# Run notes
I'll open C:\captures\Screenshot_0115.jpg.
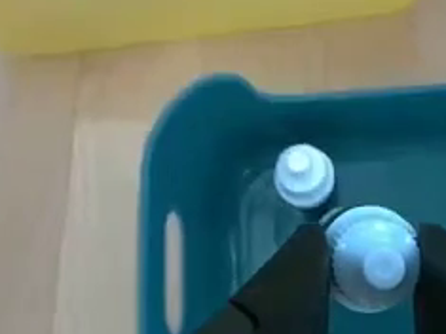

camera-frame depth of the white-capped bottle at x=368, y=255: 0.09 metres
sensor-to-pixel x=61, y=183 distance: 0.23 metres
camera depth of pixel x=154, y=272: 0.16 metres
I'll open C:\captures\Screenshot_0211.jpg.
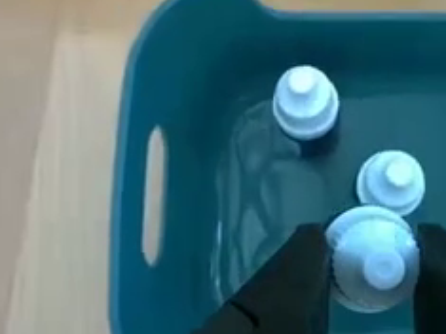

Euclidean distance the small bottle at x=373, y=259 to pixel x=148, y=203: 0.09 metres
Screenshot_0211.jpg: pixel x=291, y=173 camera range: 0.19 metres
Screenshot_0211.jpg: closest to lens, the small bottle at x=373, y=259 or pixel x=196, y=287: the small bottle at x=373, y=259
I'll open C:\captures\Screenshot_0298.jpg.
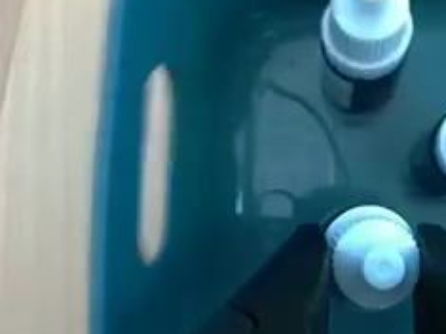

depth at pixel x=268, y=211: 0.14 metres
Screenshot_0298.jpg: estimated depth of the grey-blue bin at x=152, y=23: 0.11 metres
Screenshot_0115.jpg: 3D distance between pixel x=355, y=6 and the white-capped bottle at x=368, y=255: 0.14 metres
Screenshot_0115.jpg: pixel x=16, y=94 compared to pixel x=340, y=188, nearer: pixel x=340, y=188
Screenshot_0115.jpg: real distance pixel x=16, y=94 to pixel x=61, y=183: 0.04 metres
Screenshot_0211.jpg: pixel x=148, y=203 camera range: 0.17 metres
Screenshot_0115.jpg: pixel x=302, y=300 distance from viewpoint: 0.07 metres
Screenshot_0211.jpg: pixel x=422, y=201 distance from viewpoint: 0.19 metres
